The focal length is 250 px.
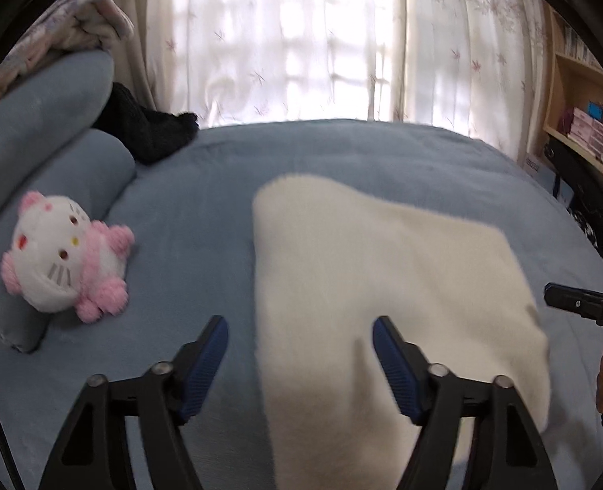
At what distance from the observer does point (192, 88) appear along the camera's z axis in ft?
2.575

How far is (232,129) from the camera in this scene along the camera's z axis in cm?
80.3

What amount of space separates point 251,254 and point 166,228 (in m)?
0.179

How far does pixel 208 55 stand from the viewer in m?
0.708

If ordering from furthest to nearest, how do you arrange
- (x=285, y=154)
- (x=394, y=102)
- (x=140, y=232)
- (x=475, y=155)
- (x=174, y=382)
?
(x=394, y=102)
(x=475, y=155)
(x=285, y=154)
(x=140, y=232)
(x=174, y=382)

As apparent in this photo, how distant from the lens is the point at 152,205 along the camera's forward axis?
0.444 metres

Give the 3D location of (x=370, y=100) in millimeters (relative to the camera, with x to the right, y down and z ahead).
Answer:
(297, -625, 908)

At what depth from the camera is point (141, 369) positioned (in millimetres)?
210

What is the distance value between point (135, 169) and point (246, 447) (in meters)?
0.753

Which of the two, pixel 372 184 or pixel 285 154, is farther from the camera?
pixel 285 154

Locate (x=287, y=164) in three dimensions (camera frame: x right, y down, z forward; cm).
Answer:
(-3.3, -19.0, 56.4)

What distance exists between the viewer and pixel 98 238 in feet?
0.924

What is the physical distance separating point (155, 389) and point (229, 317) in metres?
0.216

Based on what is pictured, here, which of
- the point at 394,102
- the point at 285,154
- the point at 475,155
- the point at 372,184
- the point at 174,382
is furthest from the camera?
the point at 394,102

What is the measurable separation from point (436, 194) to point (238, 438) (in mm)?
541

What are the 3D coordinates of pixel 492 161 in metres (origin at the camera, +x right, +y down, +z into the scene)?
(0.716, -0.324, 0.680)

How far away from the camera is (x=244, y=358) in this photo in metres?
0.233

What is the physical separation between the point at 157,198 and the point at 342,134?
58.2 cm

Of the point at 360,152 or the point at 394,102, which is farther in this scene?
the point at 394,102

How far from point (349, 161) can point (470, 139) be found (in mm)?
746

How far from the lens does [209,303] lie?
11.07 inches

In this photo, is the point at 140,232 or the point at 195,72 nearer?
the point at 140,232

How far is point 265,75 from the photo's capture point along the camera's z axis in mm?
805
